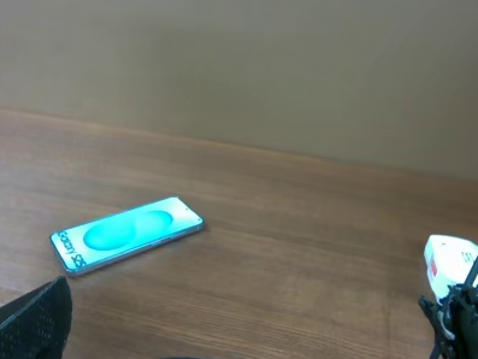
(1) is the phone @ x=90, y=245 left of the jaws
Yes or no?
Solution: yes
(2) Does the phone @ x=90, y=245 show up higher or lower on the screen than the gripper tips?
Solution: higher
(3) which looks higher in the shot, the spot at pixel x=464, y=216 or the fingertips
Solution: the spot at pixel x=464, y=216
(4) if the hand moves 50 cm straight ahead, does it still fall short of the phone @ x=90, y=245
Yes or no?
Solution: no
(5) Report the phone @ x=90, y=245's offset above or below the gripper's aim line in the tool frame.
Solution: down: 16.2 cm
